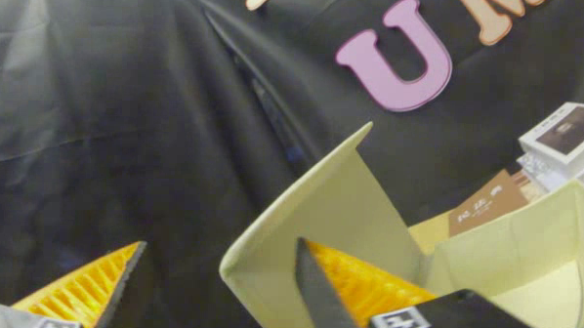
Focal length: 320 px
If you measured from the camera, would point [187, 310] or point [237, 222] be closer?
point [187, 310]
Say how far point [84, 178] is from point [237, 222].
15.2 in
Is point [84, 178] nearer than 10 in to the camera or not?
nope
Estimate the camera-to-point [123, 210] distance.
23.5 in
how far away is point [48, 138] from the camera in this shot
21.0 in
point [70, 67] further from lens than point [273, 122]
nope
